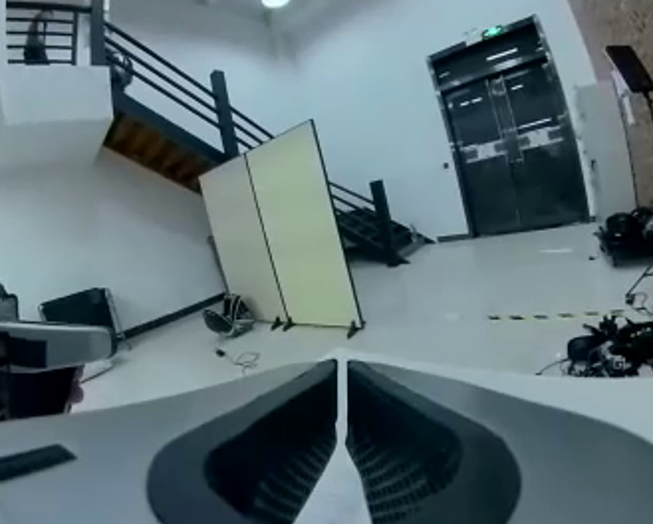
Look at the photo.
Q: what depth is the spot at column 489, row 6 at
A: Roughly 3.29m.
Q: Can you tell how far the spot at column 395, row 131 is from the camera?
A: The camera is 5.00m from the spot at column 395, row 131.
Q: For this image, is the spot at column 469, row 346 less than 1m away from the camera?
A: No
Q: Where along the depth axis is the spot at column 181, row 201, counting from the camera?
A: Roughly 4.41m.
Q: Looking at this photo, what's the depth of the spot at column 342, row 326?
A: It's roughly 2.69m from the lens.
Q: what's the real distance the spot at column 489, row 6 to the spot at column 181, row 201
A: 5.83m or so.
